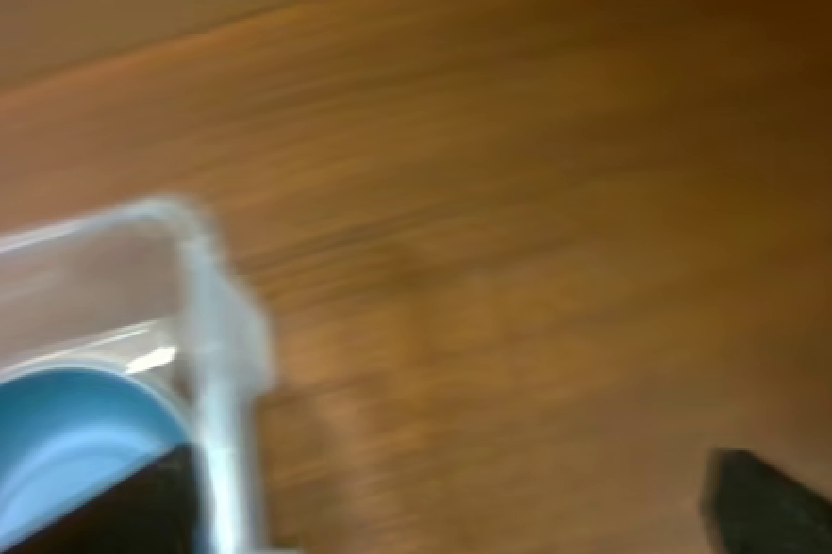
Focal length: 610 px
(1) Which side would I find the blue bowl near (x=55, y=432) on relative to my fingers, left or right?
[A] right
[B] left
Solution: B
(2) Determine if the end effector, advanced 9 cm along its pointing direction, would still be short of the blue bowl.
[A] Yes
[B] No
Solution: A
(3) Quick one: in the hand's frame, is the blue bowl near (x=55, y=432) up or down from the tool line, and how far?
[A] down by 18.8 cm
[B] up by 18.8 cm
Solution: A
